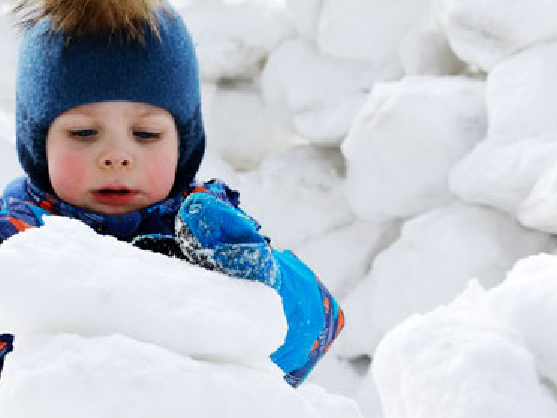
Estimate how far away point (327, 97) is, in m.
2.861
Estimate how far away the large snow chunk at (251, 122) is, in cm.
306.4
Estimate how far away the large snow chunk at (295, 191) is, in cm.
288.3
